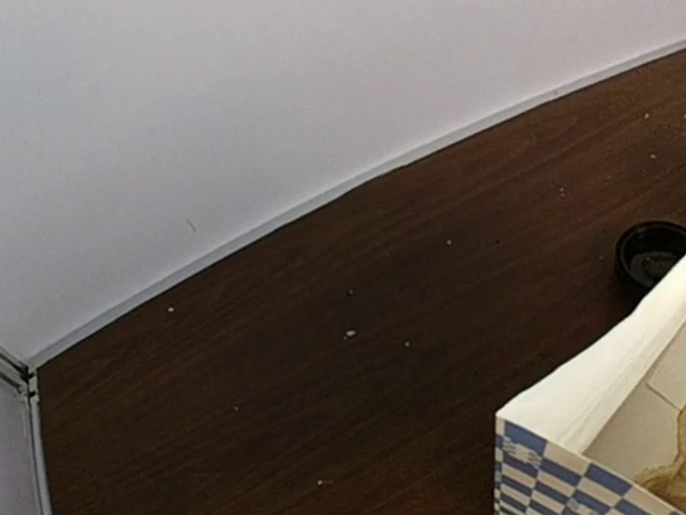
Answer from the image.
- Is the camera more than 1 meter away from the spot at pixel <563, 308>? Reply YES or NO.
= NO
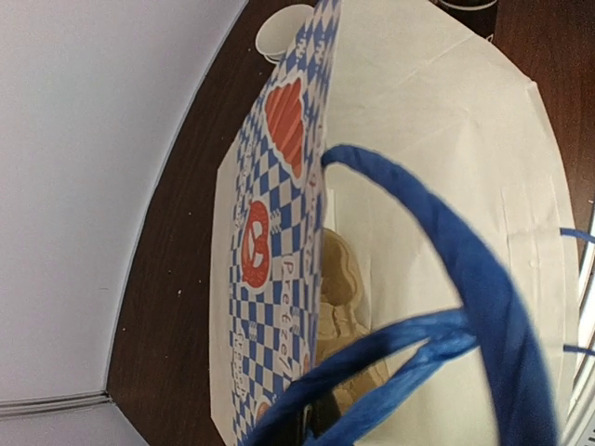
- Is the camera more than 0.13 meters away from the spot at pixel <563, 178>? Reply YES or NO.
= YES
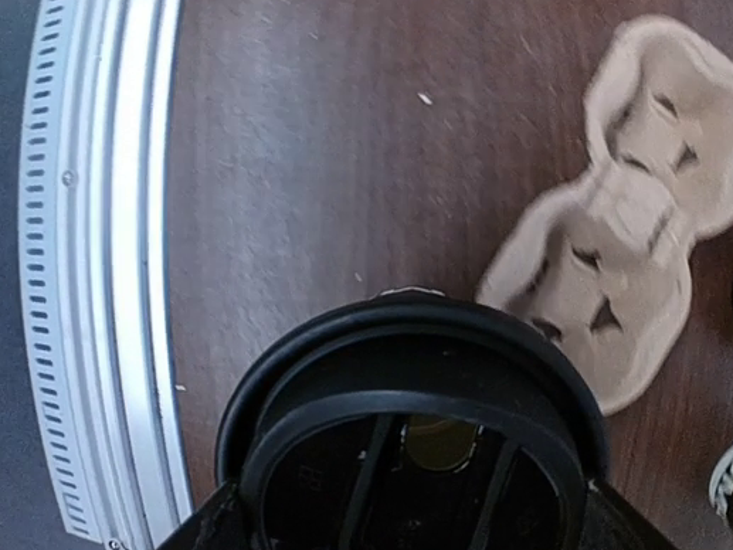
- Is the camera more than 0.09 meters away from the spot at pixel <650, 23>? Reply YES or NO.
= YES
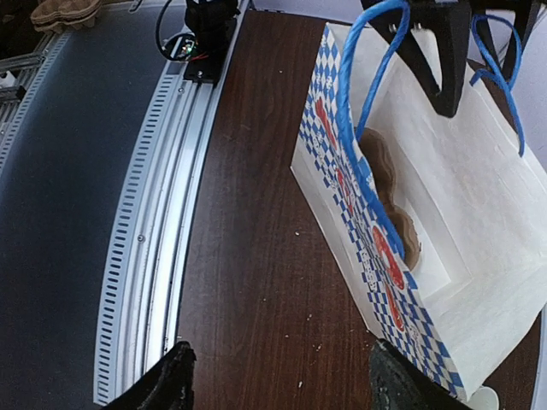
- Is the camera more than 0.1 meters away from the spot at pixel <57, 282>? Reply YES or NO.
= YES
